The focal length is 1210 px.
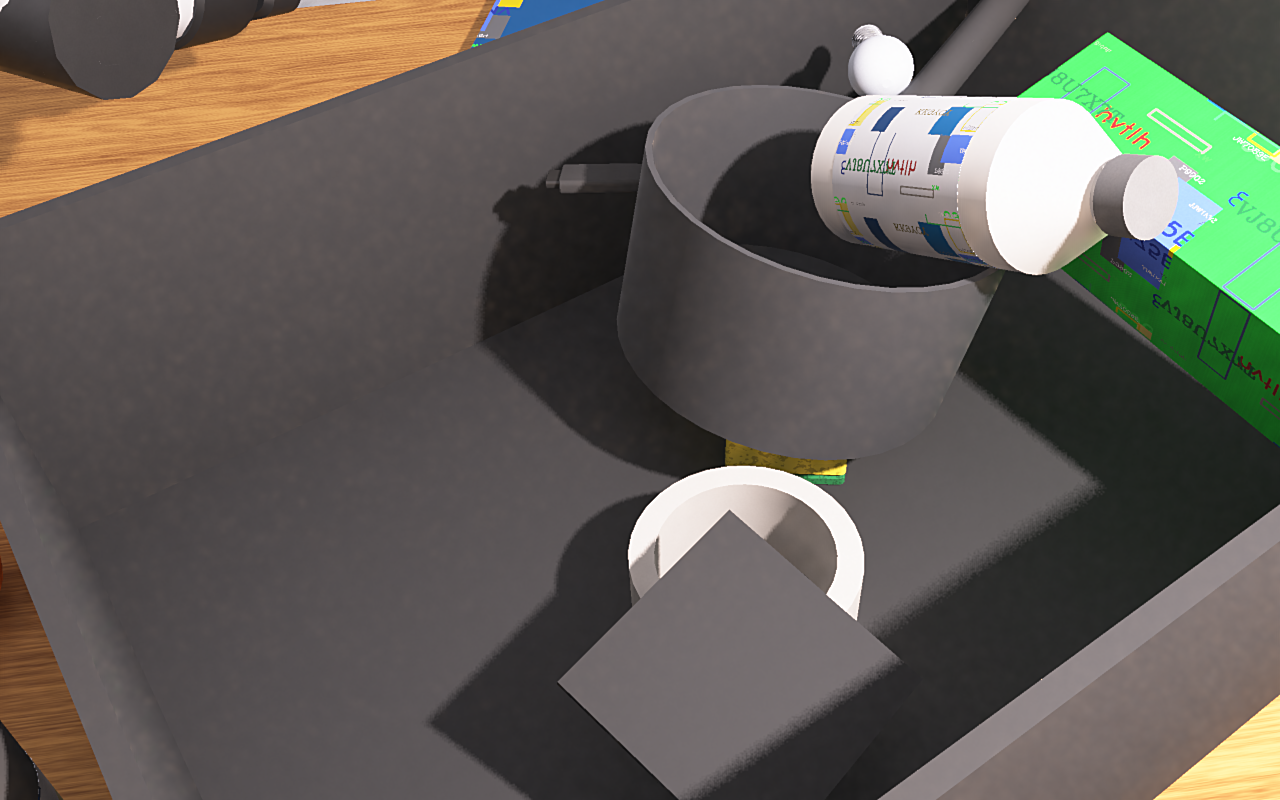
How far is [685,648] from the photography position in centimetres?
44.3

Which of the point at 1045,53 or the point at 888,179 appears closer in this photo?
the point at 888,179

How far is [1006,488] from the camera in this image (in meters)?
0.585

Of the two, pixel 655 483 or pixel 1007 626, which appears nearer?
pixel 1007 626

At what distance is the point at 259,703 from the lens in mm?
518

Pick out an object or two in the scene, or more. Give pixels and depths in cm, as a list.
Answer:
- bulb (878, 63): 61.3 cm
- plug (595, 178): 57.4 cm

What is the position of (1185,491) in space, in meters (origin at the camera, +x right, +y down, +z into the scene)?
(0.260, 0.044, 0.580)

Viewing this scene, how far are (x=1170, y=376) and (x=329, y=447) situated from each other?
43.8 cm

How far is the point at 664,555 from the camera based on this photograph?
532 mm

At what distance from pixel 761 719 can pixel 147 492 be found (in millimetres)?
341

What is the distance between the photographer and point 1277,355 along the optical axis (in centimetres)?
46.7

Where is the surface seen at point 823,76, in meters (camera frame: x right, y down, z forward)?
(0.108, -0.190, 0.714)

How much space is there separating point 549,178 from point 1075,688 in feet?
1.164

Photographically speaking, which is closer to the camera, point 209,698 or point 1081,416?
point 209,698

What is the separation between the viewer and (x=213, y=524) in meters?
0.590

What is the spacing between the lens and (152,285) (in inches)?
21.19

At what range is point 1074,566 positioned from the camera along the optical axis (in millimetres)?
551

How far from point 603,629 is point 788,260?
231 mm
